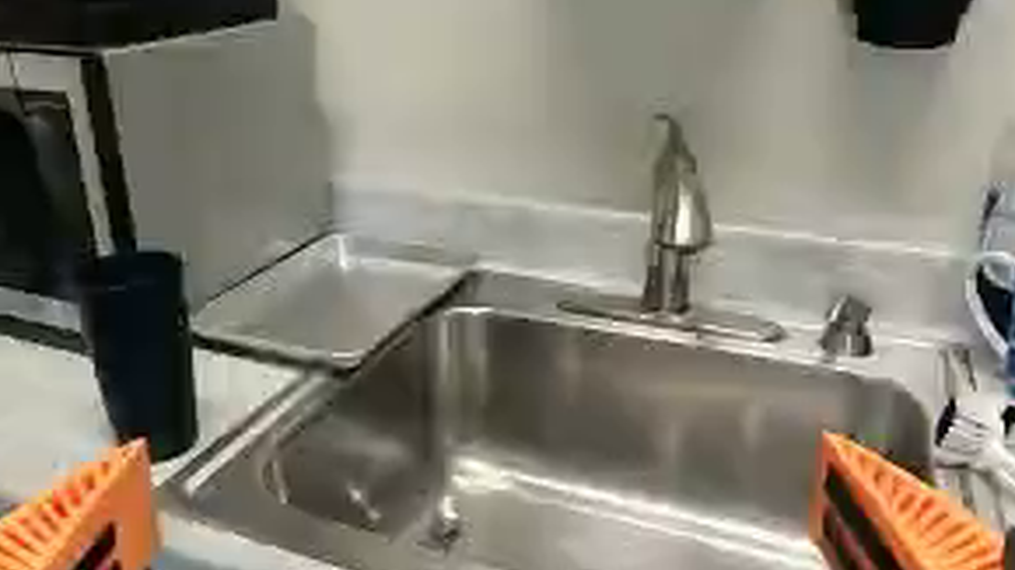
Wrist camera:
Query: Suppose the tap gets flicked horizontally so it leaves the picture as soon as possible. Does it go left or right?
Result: Right.
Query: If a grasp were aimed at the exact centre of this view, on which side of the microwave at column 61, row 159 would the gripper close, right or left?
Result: Right.
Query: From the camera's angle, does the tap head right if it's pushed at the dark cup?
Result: No.
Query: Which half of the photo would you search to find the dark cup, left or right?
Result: Left.
